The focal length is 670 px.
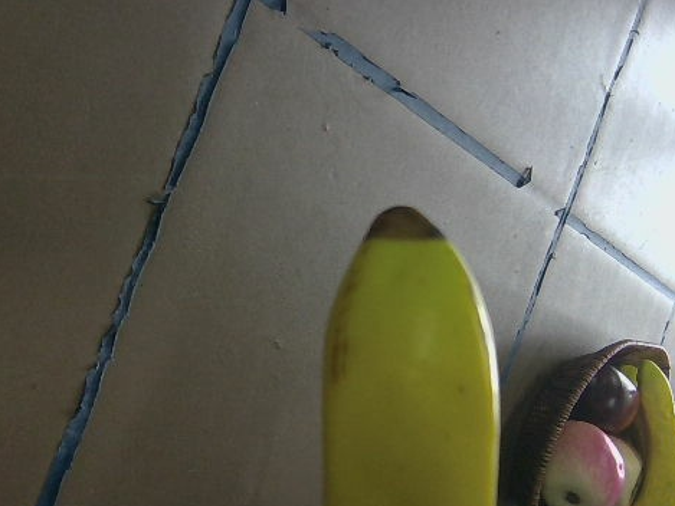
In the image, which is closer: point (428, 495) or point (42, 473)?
point (428, 495)

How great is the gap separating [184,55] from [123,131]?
0.145 ft

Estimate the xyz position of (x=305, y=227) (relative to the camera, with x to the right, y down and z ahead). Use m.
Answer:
(-0.018, -0.014, 0.371)

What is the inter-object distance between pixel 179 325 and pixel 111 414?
52 millimetres

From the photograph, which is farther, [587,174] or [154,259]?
[587,174]

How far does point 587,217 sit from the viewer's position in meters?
0.634

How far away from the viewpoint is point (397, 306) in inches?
5.16

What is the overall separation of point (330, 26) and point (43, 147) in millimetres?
162

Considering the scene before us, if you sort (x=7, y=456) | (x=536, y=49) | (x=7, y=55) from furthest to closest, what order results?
1. (x=536, y=49)
2. (x=7, y=456)
3. (x=7, y=55)

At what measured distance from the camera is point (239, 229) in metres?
0.337

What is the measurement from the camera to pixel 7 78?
0.238m

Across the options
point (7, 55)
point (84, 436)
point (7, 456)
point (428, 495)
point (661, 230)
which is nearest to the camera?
point (428, 495)

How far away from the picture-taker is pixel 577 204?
61.2cm

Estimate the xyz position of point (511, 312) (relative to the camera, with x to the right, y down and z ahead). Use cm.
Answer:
(14.6, 5.0, 57.5)

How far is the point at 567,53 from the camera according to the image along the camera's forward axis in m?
0.529

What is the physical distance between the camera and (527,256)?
570 millimetres

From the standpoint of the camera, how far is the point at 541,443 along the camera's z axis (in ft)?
1.983

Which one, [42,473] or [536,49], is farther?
[536,49]

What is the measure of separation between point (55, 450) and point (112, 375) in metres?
0.040

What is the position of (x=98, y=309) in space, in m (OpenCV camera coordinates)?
(-0.106, 0.025, 0.291)

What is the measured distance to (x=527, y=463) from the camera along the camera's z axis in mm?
617

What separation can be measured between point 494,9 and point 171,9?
0.247 meters

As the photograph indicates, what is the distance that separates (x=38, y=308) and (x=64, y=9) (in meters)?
0.120
